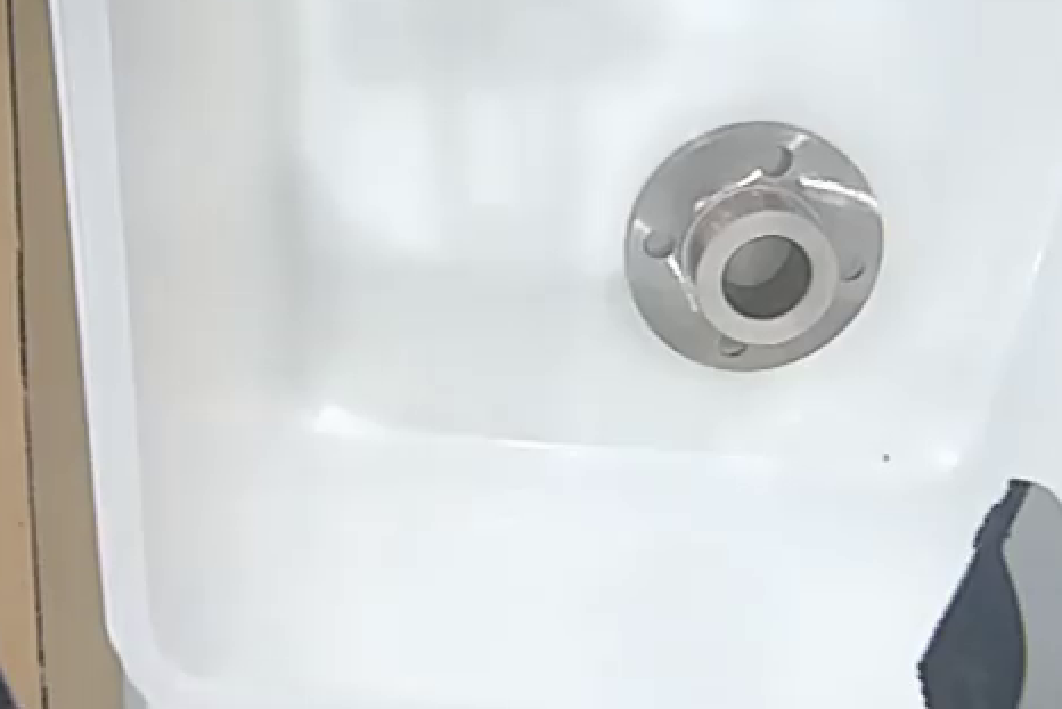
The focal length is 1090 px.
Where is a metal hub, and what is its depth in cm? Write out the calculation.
Pixel: (750, 242)
Edges: (630, 287), (876, 204)
Size in the image = √((876 − 630)² + (287 − 204)²) = 260 px
Actual size ≈ 5.6 cm
Depth = focal length × actual size ÷ size in the image = 1090 × 5.6 ÷ 260 = 23.5 cm
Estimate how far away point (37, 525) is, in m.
0.247
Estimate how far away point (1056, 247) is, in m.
0.244
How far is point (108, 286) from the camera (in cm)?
16.7
